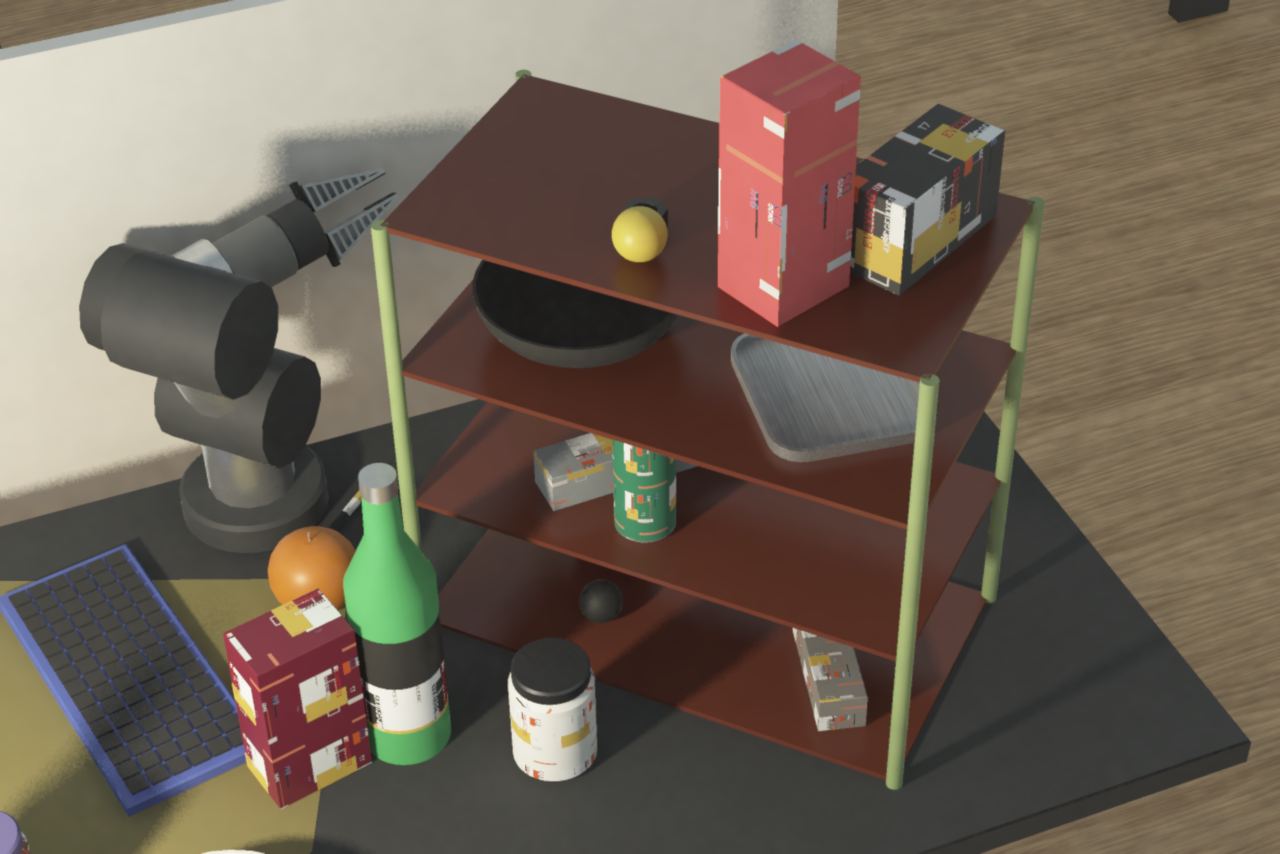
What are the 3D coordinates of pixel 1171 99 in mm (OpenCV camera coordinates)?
(897, -553, 3914)

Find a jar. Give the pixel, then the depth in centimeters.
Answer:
(552, 709), 191.8 centimeters

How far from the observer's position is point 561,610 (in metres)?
2.13

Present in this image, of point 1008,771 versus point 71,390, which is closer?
point 1008,771

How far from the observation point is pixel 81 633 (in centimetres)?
209.7

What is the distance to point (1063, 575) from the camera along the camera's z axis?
2161 millimetres

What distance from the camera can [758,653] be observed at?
208.4 centimetres

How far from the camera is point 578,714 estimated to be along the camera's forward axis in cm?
193.0

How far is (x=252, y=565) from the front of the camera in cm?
218.6

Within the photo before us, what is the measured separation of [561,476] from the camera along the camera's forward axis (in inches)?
78.41

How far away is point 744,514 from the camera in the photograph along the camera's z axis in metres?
2.01

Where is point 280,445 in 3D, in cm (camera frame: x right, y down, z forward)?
(-33.1, 1.7, 213.6)

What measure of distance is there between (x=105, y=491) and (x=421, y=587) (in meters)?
0.71

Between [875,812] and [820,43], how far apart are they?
901mm

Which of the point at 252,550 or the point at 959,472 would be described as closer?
the point at 959,472

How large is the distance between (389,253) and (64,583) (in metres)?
0.53

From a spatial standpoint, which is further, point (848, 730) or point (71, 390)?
point (71, 390)

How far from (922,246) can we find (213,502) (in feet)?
2.60
